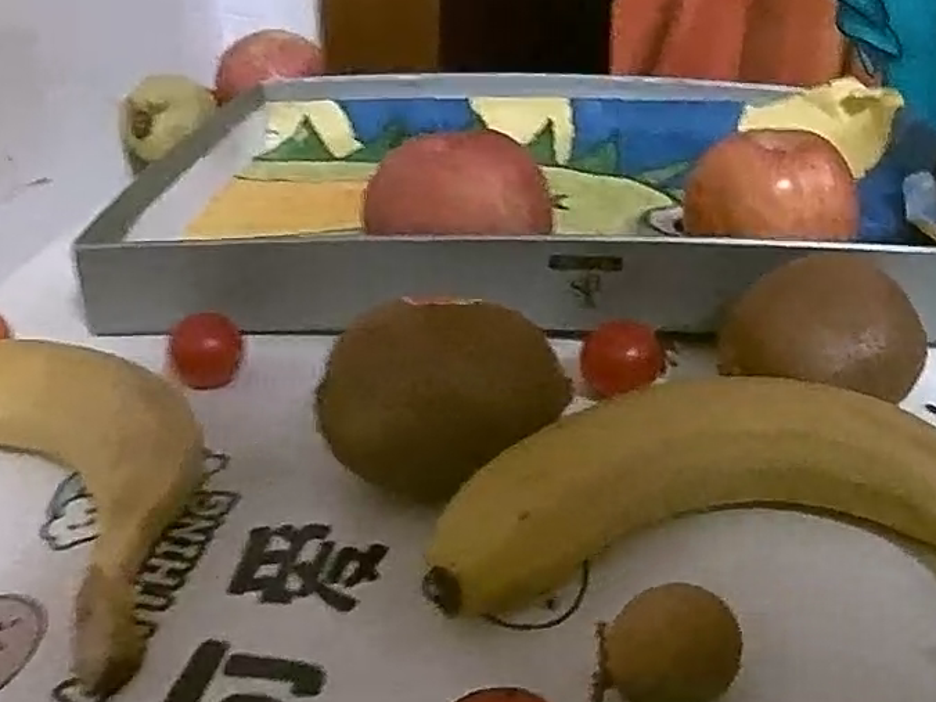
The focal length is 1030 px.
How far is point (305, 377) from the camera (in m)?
0.334
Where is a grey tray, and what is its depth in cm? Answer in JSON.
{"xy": [144, 277], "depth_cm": 34.8}
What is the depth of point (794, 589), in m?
0.248
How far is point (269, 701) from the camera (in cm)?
21.6
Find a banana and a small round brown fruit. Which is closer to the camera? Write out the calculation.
Banana: pixel (661, 453), depth ~ 25.0 cm
Small round brown fruit: pixel (676, 640), depth ~ 20.2 cm
Depths: 20.2 < 25.0
Closer to the camera: small round brown fruit
